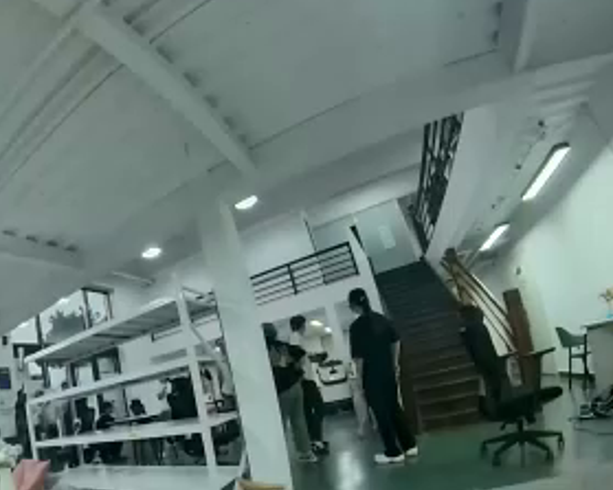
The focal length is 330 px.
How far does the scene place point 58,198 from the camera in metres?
2.057

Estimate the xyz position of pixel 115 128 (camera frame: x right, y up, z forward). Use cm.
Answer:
(-105.9, 78.0, 184.3)

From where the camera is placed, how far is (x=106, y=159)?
200.5 centimetres

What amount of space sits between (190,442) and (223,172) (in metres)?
2.496

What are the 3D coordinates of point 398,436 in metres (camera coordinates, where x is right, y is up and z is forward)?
(0.960, -1.619, 2.895)

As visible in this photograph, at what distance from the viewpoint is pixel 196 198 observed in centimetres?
261.8

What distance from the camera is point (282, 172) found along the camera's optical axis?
2.562 meters

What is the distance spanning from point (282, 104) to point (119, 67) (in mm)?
1061

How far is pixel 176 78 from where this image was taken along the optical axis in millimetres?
1650

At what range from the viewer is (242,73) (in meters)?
1.956

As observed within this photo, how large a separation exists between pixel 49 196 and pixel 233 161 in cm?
135.5

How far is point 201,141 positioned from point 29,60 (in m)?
1.226

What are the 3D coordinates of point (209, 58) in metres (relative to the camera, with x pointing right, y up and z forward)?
(-0.421, 1.018, 1.762)

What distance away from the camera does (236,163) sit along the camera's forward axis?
7.888 ft

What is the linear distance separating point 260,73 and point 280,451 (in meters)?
2.346

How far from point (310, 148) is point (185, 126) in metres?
0.877

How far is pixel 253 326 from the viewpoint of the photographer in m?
2.264

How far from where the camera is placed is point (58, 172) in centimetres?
185.3
